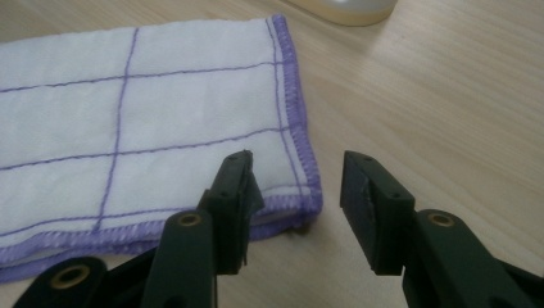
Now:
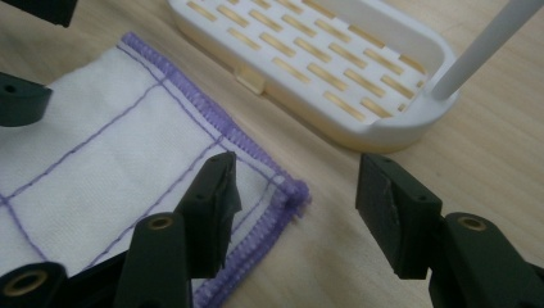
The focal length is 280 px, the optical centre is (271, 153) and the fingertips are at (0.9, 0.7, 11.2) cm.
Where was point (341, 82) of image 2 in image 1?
out of view
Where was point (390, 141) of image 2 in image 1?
[365, 8]
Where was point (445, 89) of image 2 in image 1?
out of view
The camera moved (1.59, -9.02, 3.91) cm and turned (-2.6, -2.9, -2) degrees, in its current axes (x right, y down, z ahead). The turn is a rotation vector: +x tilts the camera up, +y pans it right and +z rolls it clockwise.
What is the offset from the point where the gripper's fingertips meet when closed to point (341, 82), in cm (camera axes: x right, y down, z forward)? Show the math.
Same point in image 1: out of view, so can't triangulate
Depth ≈ 13.8 cm
Right of the camera = (x − centre x) × depth / focal length = (341 − 271) × 13.8 / 280 = 3.5 cm
Down from the camera = (y − centre y) × depth / focal length = (82 − 153) × 13.8 / 280 = -3.5 cm
From the fingertips = (right, down, depth) − fingertips = (3.5, -3.5, 13.8) − (0.9, 0.7, 11.2) = (2.6, -4.2, 2.6) cm
Between the fingers? no
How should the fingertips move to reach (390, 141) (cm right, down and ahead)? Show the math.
Same point in image 1: (365, 8)
Lens distortion: small
With the camera's turn undone = (365, 8) rotated by (2.6, 2.9, 2) degrees = (389, -8)
Shift in y = -8 − 141 = -149 px
Pixels from centre = -8 − 153 = -161 px
Depth = (focal length × move down − pixels from centre × move ahead) / shift = (280 × (-9.02) − (-161) × 3.91) / (-149) = (-2525.6 − (-629.51)) / (-149) = -1896.09 / (-149) = 12.7 cm
Right of the camera = (x − centre x) × depth / focal length = (390 − 271) × 12.7 / 280 = 5.4 cm
Down from the camera = (y − centre y) × depth / focal length = (141 − 153) × 12.7 / 280 = -0.5 cm
From the fingertips = (right, down, depth) − fingertips = (5.4, -0.5, 12.7) − (0.9, 0.7, 11.2) = (4.5, -1.2, 1.5) cm
Between the fingers? no
